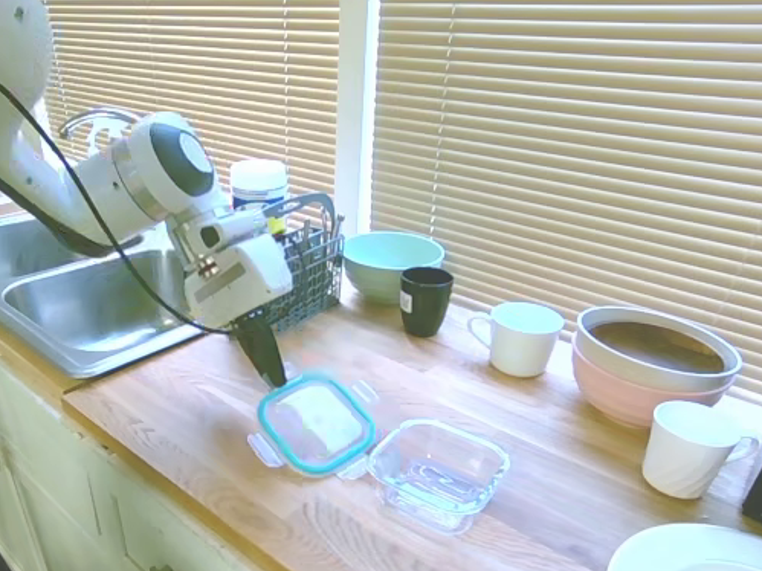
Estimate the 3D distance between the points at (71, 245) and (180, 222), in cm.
12.9
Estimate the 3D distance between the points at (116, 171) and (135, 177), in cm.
2.1
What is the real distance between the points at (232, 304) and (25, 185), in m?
0.262
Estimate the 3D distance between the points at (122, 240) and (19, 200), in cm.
11.6
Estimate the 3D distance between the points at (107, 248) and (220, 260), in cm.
12.5
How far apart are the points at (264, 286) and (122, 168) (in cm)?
18.8
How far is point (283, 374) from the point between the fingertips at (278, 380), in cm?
1.1
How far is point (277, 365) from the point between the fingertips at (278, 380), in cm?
2.2
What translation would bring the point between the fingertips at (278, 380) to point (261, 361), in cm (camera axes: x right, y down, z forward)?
-2.0, -2.5, -1.2
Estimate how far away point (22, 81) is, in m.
0.433
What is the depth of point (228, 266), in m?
0.707
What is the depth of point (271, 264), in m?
0.665
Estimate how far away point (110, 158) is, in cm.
61.5
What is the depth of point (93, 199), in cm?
62.0
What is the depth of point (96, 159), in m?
0.623
